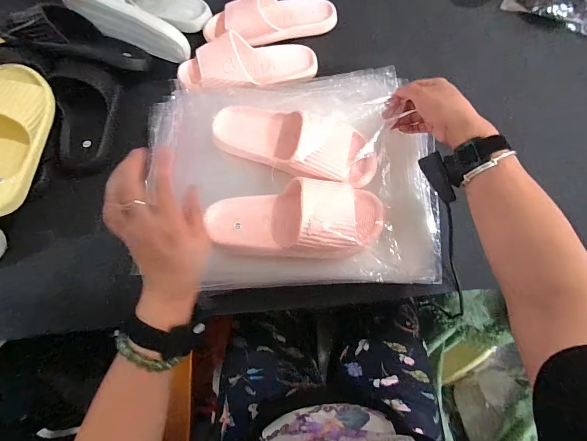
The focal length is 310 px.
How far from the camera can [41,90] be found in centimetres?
52.8

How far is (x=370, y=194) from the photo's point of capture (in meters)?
0.461

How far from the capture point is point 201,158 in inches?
20.21

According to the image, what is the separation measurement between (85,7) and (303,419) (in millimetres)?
793

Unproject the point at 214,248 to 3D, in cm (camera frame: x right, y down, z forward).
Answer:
(-10.9, 3.8, 43.3)

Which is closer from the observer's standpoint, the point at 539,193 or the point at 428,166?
the point at 539,193

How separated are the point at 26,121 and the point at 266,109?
370 millimetres

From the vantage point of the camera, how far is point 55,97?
540 mm

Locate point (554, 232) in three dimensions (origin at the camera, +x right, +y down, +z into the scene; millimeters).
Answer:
(262, 12, 314)

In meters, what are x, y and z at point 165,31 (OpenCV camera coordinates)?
(-0.234, -0.347, 0.575)

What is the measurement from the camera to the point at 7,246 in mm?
507

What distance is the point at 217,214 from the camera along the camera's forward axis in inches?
17.70

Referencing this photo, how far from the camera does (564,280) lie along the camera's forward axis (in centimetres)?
29.8

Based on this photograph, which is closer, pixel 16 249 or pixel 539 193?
pixel 539 193

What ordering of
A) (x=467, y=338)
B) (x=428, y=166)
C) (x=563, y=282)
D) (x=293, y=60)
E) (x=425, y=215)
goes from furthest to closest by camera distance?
1. (x=467, y=338)
2. (x=293, y=60)
3. (x=425, y=215)
4. (x=428, y=166)
5. (x=563, y=282)

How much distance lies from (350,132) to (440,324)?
0.615 metres

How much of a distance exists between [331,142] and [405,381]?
41.8 cm

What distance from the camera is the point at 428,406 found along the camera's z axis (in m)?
0.526

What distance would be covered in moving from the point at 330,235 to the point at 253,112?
23.9cm

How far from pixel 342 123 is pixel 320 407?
395 mm

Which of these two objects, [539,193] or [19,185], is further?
[19,185]

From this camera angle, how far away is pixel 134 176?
0.310m

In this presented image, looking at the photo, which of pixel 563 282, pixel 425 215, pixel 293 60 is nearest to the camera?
pixel 563 282
